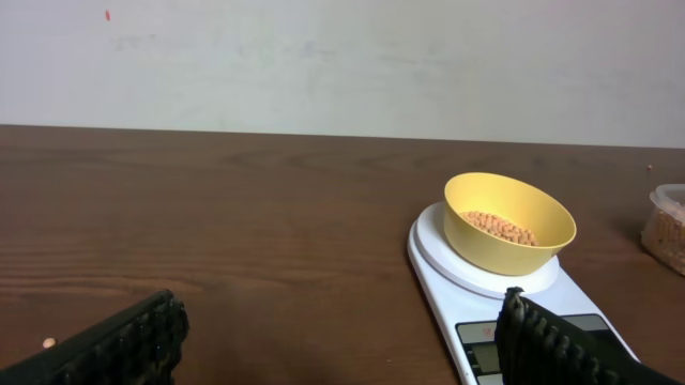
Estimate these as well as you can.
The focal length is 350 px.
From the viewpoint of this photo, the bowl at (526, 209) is 365 mm away.
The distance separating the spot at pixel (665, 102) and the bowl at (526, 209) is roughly 643 mm.
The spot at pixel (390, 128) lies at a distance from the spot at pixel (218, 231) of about 385 mm.
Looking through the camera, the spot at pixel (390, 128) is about 646 mm away.
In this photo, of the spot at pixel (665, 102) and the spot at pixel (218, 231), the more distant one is the spot at pixel (665, 102).
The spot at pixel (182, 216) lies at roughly 385 mm from the camera.
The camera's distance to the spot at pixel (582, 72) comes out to 654 mm.
